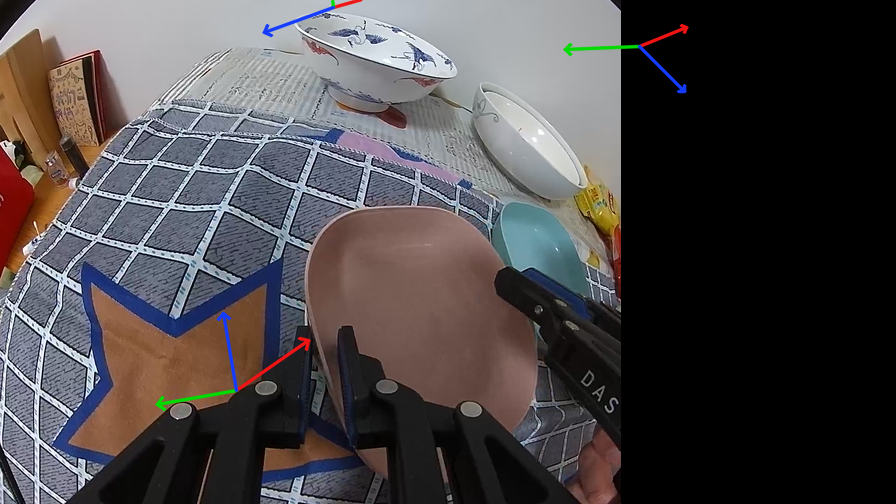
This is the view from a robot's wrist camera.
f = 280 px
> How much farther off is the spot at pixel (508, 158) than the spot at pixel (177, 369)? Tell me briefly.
11.8 centimeters more distance.
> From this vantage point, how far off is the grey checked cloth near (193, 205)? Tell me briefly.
Somewhere near 16.8 centimeters.
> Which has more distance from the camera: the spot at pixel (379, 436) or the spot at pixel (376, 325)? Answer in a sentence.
The more distant is the spot at pixel (376, 325).
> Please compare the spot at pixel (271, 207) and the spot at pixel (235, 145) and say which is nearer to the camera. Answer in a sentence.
The spot at pixel (271, 207) is nearer.
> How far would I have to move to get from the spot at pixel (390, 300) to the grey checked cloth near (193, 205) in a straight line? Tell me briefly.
Around 13.7 centimeters, point to point.
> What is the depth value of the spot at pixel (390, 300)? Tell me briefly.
About 14.8 centimeters.
